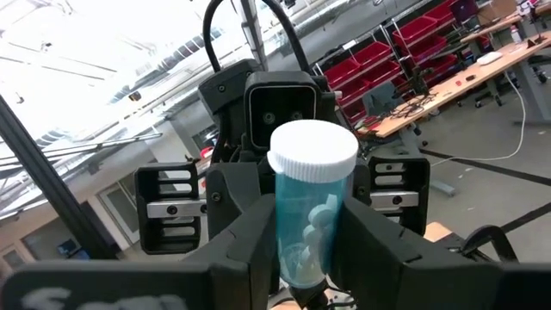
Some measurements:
The distance from the camera to the surface at (x=306, y=96) comes out to 0.18 m.
The camera sees the surface at (x=380, y=30) at a depth of 4.34 m.
Of the surface at (x=227, y=53) and the surface at (x=52, y=24), the lower depth value goes to the surface at (x=52, y=24).
Seen from the camera, the surface at (x=278, y=189) lies at a depth of 0.09 m.
Depth-wise, of the surface at (x=514, y=50) and the surface at (x=470, y=212), the nearer is the surface at (x=470, y=212).
The vector from the surface at (x=227, y=53) to the surface at (x=514, y=50) has a length of 3.37 m.
